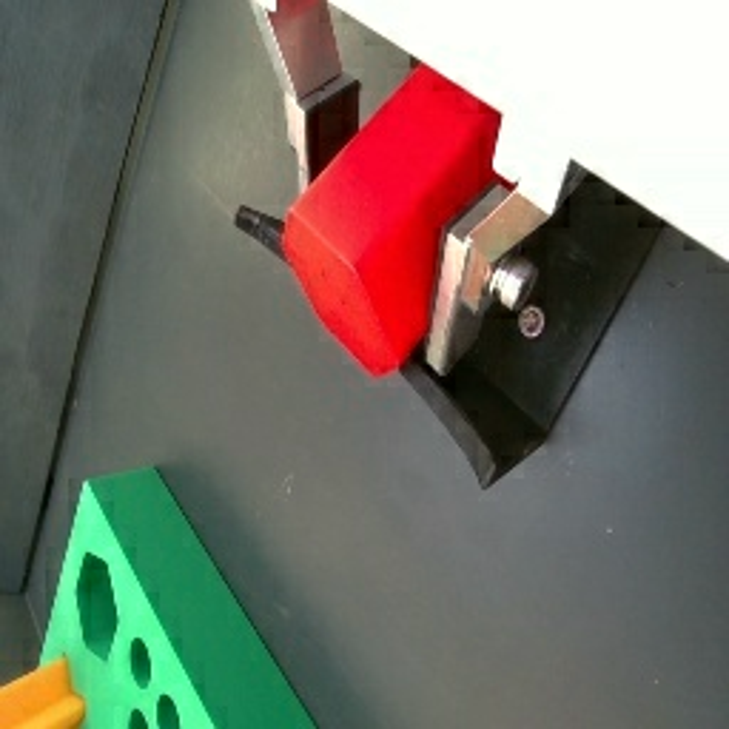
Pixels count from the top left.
How much greater is the camera distance to pixel (132, 29) than to pixel (687, 570), in centimetres? Tell me briefly. About 15.6 centimetres further away.
How much greater is the camera distance to pixel (172, 499) than to pixel (619, 297), in centimetres? Tell me briefly. About 15.4 centimetres further away.
How much greater is the camera distance to pixel (209, 75) than to pixel (593, 670), in centimetres? Tell me briefly. About 12.4 centimetres further away.
What's the camera's distance to pixel (269, 644), in centimetres? Tell me briefly. Roughly 26.8 centimetres.
Judging from the image, how far is pixel (593, 670) from pixel (269, 644), in centimetres? Answer in a sentence. I'd say 17.8 centimetres.
